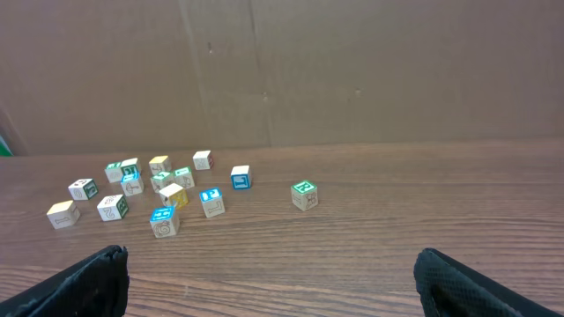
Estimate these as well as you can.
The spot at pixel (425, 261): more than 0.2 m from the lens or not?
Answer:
nope
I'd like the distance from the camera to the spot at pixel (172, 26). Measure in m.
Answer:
0.580 m
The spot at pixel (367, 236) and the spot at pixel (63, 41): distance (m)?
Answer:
0.771 m
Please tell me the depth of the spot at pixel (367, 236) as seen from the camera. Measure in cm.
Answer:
36.0 cm
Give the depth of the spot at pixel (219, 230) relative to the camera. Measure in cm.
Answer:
40.6 cm
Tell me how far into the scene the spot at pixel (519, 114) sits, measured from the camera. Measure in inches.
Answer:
20.8 in
